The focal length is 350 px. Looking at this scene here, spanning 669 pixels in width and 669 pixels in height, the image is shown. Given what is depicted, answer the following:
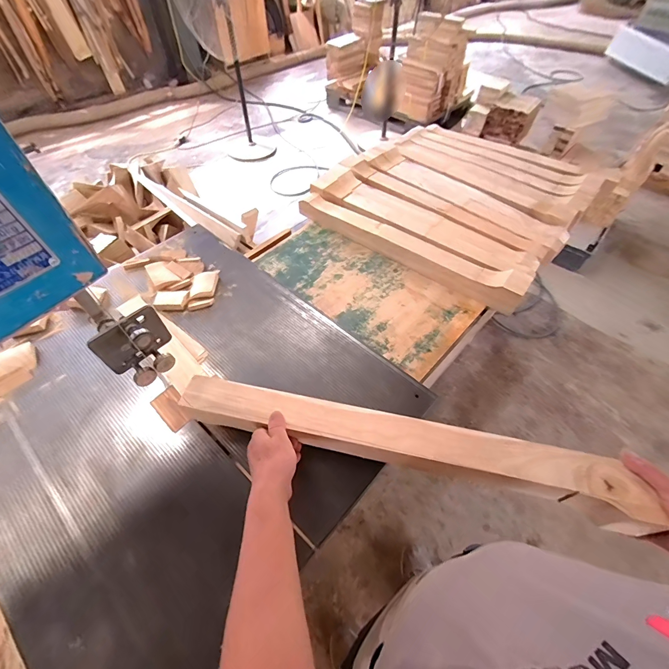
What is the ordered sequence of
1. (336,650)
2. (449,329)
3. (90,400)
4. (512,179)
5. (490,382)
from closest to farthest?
1. (90,400)
2. (449,329)
3. (336,650)
4. (512,179)
5. (490,382)

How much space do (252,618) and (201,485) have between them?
26.6 cm

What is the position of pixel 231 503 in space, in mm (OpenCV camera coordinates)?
(-161, 265, 540)

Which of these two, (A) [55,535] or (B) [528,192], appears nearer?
(A) [55,535]

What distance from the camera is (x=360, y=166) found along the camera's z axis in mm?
1226

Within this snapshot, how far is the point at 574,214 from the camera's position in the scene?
1.067 m

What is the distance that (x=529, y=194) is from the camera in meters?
1.175

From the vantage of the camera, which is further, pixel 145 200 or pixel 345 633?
pixel 145 200

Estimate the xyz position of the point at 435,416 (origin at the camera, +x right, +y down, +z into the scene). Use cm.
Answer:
(46.6, 38.0, 158.9)

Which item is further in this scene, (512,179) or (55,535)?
(512,179)

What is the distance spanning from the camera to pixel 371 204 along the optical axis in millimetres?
1130

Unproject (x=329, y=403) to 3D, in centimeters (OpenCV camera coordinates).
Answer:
(-0.8, 11.5, 56.9)

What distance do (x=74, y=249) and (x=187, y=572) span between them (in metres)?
0.447

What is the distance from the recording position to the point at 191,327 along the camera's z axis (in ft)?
2.432

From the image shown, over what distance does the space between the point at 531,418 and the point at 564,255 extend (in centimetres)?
116.2

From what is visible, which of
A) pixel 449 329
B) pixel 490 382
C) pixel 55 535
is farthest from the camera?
pixel 490 382

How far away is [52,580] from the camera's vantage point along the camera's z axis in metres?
0.479

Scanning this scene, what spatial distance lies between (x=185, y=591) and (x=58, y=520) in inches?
9.17

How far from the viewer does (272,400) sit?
1.872 ft

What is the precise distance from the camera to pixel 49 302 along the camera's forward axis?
0.979 ft

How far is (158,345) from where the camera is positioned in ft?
1.856

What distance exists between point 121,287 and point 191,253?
0.179 metres

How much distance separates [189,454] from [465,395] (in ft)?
4.612
